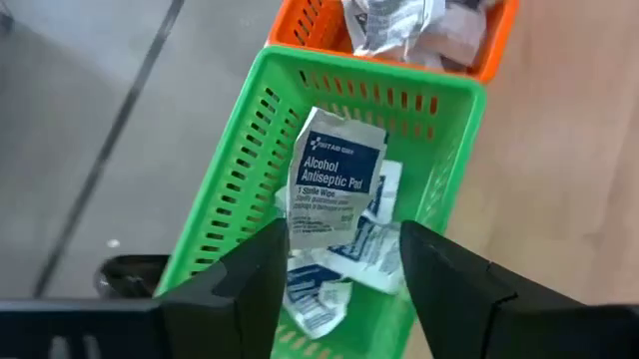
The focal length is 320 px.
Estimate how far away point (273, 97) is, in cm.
17.8
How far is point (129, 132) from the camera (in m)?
1.457
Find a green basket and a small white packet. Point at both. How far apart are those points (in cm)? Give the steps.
Green basket: at (424, 105), depth ≈ 15.0 cm
Small white packet: at (316, 293), depth ≈ 16.8 cm
Difference in the image plane ≈ 10.7 cm
Depth difference = 16.8 − 15.0 = 1.8 cm
Straight-line distance = √(difference in the image plane² + depth difference²) = √(10.7² + 1.8²) = 10.9 cm
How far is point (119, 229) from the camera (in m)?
1.340
